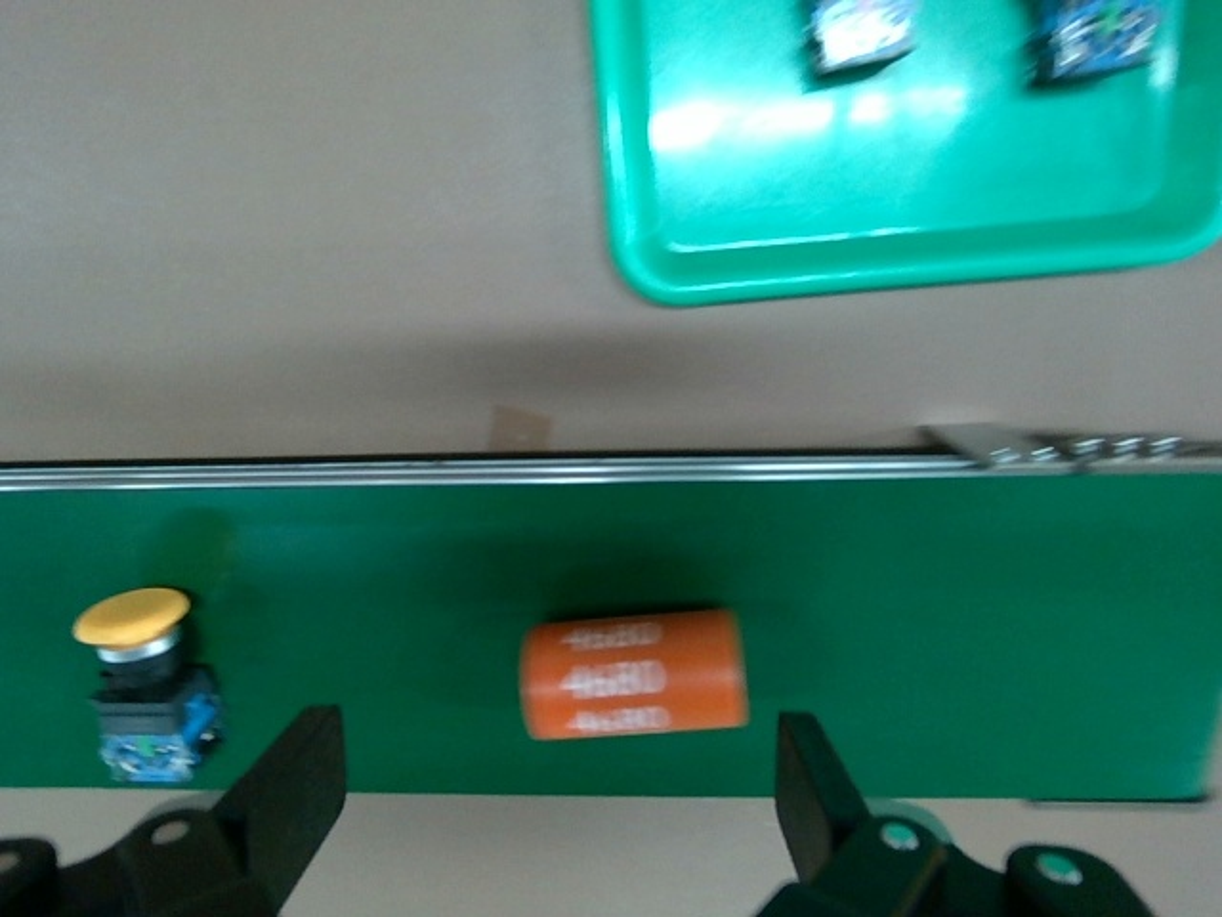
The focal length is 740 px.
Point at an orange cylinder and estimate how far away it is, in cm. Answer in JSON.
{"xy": [634, 673], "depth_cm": 27.8}
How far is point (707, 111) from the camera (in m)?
0.311
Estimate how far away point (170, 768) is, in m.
0.308
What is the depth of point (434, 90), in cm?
31.4
